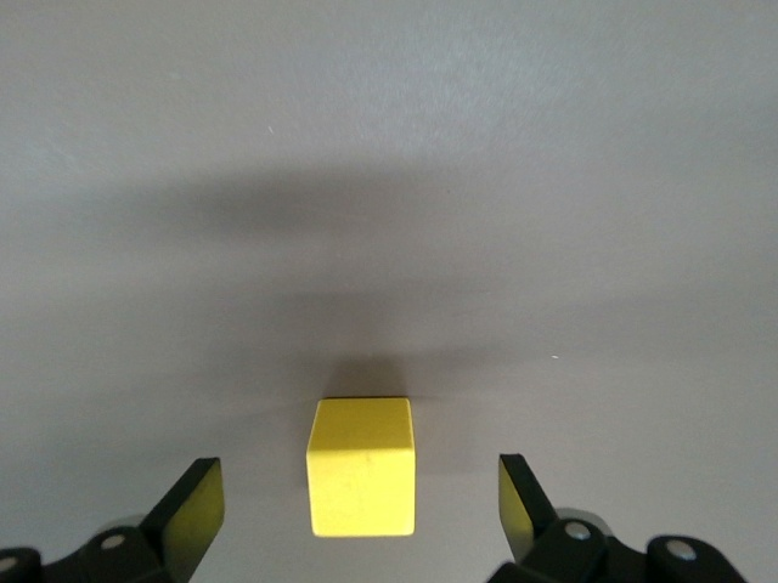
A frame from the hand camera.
The small yellow block at <360, 465> is approximately 4.9 centimeters in width.
